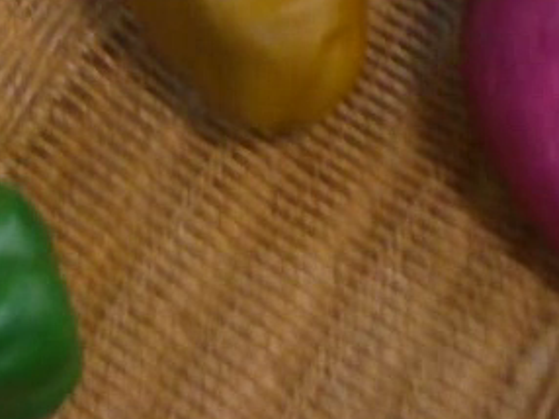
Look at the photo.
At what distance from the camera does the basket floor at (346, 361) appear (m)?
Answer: about 0.334 m
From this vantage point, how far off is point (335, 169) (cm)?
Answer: about 35.5 cm
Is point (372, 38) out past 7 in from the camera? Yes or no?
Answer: yes
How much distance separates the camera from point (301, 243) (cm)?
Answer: about 34.7 cm
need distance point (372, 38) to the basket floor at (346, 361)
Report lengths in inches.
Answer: about 4.0 in
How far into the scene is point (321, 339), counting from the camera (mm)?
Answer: about 336 mm
